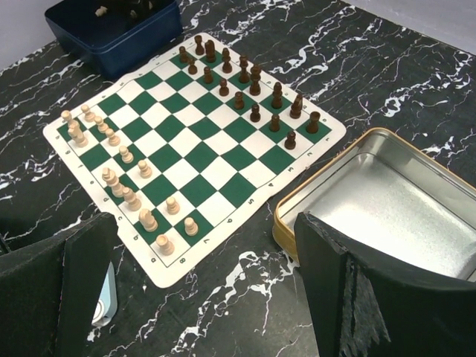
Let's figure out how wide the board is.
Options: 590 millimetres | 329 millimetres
329 millimetres
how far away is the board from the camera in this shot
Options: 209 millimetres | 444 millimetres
444 millimetres
